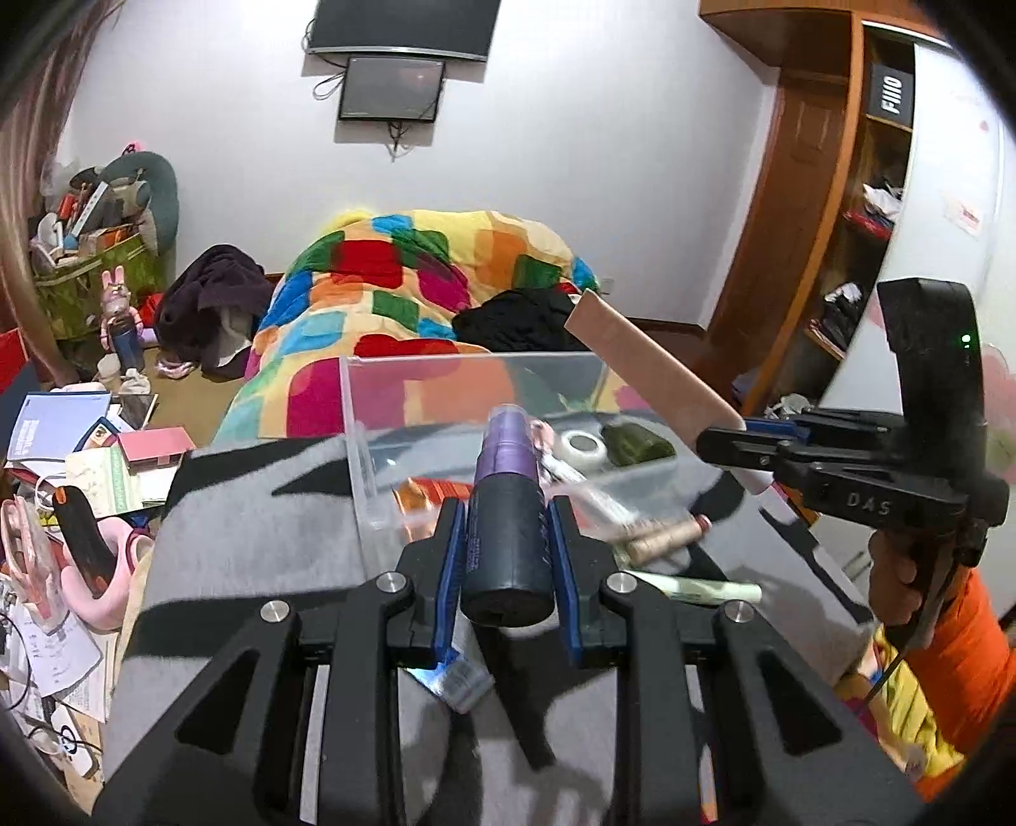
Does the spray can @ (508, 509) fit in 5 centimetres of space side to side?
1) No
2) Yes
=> 2
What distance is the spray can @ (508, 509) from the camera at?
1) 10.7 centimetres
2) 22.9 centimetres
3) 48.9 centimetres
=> 1
